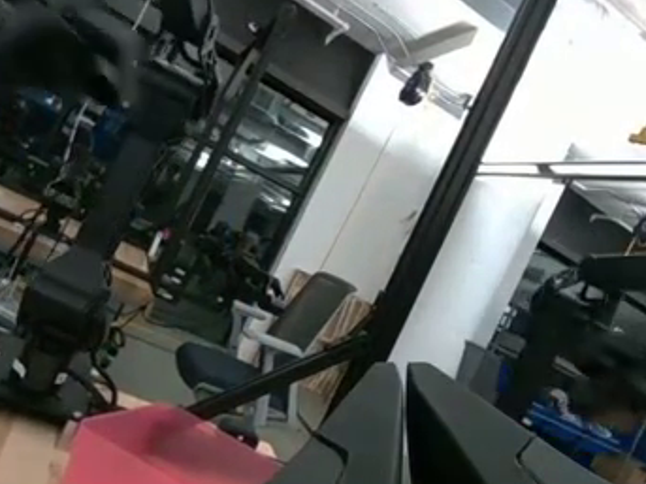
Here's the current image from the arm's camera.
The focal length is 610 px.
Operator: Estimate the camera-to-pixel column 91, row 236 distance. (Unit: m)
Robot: 0.69
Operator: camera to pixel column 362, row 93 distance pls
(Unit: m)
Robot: 4.43
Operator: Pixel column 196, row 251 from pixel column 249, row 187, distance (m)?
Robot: 2.02
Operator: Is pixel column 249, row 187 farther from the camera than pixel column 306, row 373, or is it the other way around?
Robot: pixel column 249, row 187
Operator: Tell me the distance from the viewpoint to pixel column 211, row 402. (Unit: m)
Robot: 0.74
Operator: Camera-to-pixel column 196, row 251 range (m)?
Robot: 2.45
